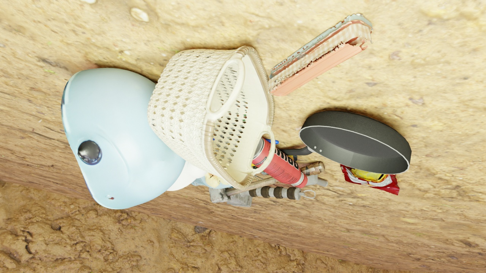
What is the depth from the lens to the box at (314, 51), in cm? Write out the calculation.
Edge pixels: (269, 89), (371, 23)
True size across the view: about 16.9 cm
Apparent size = sqrt((371 - 269)^2 + (89 - 23)^2) = 121 px
Focal length: about 350 px
Distance from the camera = focal length * true size / apparent size = 350 * 16.9 / 121 = 48.9 cm
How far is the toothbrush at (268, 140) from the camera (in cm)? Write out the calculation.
Edge pixels: (213, 138), (279, 142)
True size across the view: about 15.8 cm
Apparent size = sqrt((279 - 213)^2 + (142 - 138)^2) = 66 px
Distance from the camera = focal length * true size / apparent size = 350 * 15.8 / 66 = 83.8 cm
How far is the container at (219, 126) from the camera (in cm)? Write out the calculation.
Edge pixels: (242, 46), (241, 189)
True size across the view: about 23.2 cm
Apparent size = sqrt((242 - 241)^2 + (189 - 46)^2) = 143 px
Distance from the camera = focal length * true size / apparent size = 350 * 23.2 / 143 = 56.8 cm
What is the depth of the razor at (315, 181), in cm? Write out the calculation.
Edge pixels: (307, 181), (328, 182)
True size across the view: about 6.0 cm
Apparent size = sqrt((328 - 307)^2 + (182 - 181)^2) = 21 px
Distance from the camera = focal length * true size / apparent size = 350 * 6.0 / 21 = 100.0 cm
